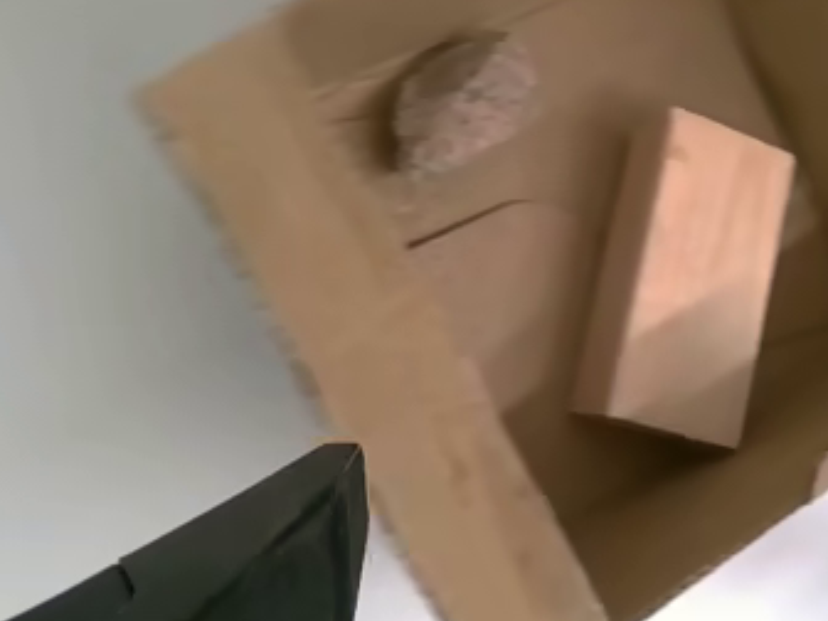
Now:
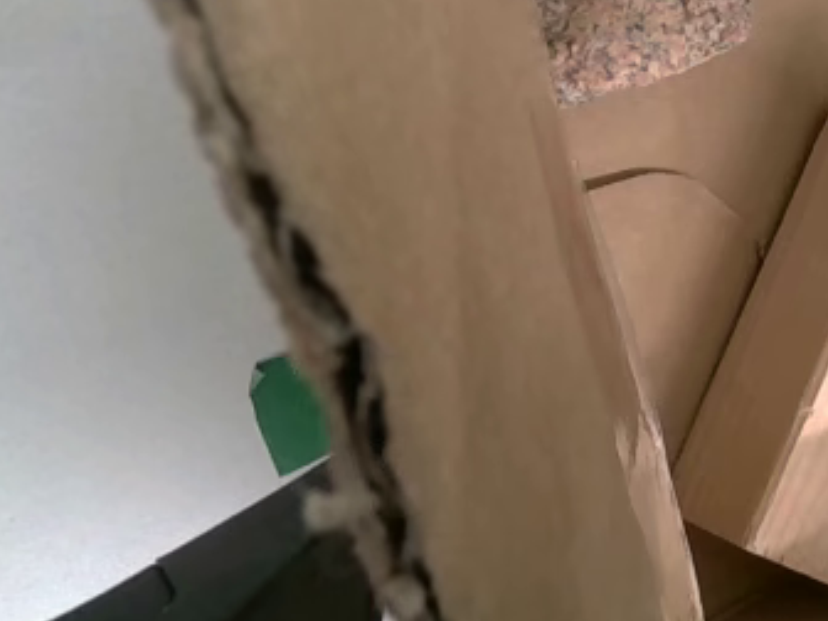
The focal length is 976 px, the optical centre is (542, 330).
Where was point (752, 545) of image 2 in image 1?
[610, 412]
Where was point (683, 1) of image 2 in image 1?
[491, 100]
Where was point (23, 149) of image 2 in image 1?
[144, 261]
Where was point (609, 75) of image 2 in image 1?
[451, 151]
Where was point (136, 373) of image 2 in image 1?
[223, 372]
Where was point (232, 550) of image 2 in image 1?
on the gripper
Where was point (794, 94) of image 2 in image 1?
[604, 135]
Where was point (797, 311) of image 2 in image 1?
[620, 267]
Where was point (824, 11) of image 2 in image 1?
[614, 79]
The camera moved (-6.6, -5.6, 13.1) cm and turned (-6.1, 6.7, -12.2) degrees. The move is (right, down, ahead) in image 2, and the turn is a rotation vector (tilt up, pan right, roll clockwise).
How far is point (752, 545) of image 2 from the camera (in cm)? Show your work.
Same point in image 1: (610, 412)
Lens distortion: small
Corrected for the turn = (610, 412) rotated by (6.1, -6.7, 12.2) degrees = (489, 309)
Disparity in x = 489 - 752 = -263 px
Pixels from centre = 489 - 542 = -53 px
Depth = (focal length · move right - pixels from centre · move ahead) / disparity = (976 · (-6.6) - (-53) · 13.1) / (-263) = (-6441.6 - (-694.3)) / (-263) = -5747.3 / (-263) = 21.9 cm
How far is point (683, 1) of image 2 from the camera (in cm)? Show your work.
Same point in image 1: (491, 100)
Lens distortion: small
Corrected for the turn = (491, 100) rotated by (6.1, -6.7, 12.2) degrees = (436, -34)
Disparity in x = 436 - 683 = -247 px
Pixels from centre = 436 - 542 = -106 px
Depth = (focal length · move right - pixels from centre · move ahead) / disparity = (976 · (-6.6) - (-106) · 13.1) / (-247) = (-6441.6 - (-1388.6)) / (-247) = -5053 / (-247) = 20.5 cm
